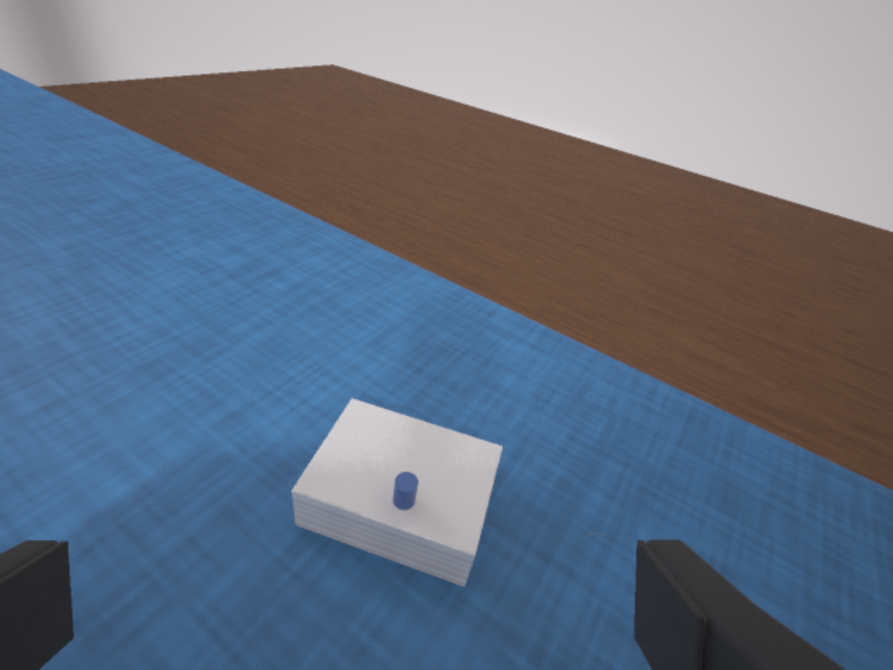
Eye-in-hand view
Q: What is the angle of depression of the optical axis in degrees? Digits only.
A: 38
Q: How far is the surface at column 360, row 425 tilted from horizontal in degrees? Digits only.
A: 0
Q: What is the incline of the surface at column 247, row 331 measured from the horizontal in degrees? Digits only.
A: 0
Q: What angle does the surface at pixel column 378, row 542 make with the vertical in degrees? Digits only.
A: 0
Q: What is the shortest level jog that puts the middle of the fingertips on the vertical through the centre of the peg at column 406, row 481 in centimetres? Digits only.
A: 5.2
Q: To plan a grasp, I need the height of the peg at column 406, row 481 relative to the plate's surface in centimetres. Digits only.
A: 1.0
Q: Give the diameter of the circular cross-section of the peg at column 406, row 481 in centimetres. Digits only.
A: 0.8
